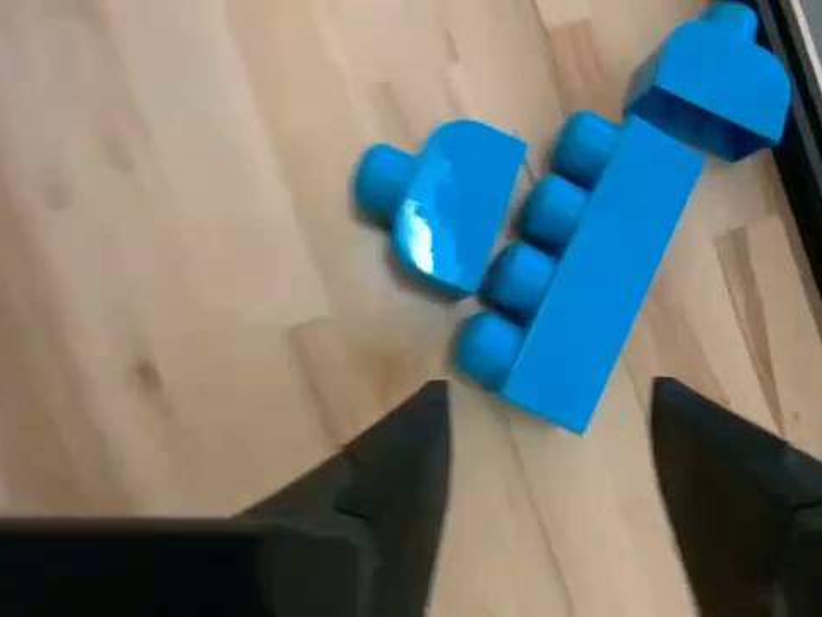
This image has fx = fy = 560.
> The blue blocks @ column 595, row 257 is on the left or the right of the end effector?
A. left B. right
B
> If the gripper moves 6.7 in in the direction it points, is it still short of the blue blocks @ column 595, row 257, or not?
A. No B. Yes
A
